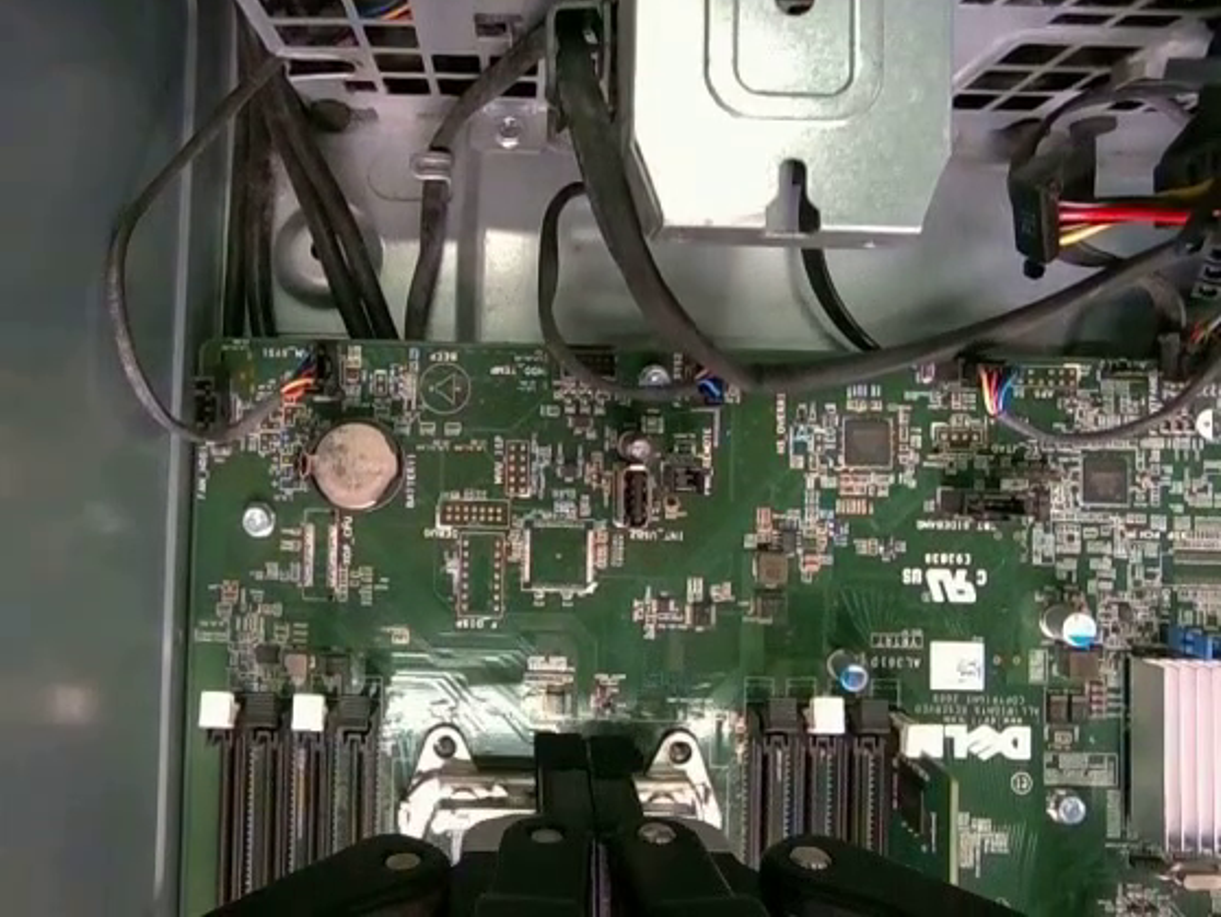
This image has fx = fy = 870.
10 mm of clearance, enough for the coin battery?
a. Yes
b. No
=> b. No
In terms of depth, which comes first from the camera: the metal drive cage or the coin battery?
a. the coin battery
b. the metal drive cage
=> b. the metal drive cage
